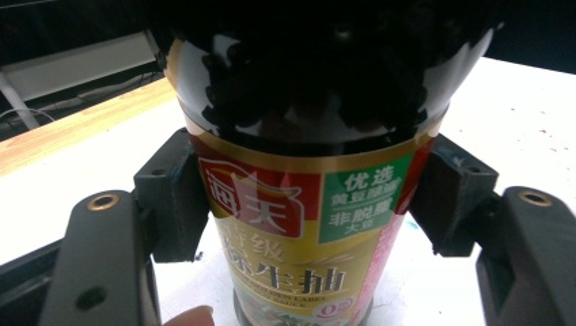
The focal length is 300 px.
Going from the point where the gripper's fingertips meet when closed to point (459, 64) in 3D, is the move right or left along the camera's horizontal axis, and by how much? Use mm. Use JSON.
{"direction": "right", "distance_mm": 26}

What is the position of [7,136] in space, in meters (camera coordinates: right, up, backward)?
(-1.184, 0.113, -1.235)

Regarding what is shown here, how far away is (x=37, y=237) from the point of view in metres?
0.193

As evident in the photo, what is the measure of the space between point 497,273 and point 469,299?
109 mm

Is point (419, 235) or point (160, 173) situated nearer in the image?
point (160, 173)

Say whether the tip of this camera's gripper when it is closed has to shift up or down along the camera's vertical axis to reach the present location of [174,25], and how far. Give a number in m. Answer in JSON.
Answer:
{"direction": "up", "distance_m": 0.018}

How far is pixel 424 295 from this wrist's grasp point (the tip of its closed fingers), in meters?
0.116

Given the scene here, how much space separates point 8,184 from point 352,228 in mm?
283

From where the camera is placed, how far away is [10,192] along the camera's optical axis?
0.223 m

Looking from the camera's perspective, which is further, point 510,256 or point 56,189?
point 56,189

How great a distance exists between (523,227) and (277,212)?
0.053 meters

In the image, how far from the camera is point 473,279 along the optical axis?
0.165 m

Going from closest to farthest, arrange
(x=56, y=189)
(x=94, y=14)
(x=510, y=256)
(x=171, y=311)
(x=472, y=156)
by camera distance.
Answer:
(x=510, y=256) → (x=472, y=156) → (x=171, y=311) → (x=56, y=189) → (x=94, y=14)

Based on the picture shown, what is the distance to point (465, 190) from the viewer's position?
0.250ft

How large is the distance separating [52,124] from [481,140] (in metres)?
0.442

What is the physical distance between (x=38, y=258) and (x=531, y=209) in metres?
0.113

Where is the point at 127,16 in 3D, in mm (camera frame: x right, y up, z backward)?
(-828, 752, -1501)

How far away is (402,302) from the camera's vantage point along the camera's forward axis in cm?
15.7

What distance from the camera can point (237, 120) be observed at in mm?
56

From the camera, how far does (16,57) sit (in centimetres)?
117.1

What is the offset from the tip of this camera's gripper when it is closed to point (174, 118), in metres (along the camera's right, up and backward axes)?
(-0.120, 0.040, -0.190)

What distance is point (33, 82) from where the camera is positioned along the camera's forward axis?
1219mm

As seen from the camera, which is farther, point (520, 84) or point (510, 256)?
point (520, 84)

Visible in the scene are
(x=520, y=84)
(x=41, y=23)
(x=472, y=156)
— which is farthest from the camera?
(x=41, y=23)

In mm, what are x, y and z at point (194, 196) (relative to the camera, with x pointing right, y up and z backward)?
(-28, -10, -87)

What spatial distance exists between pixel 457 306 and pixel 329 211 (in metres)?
0.135

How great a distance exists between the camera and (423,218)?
9.4cm
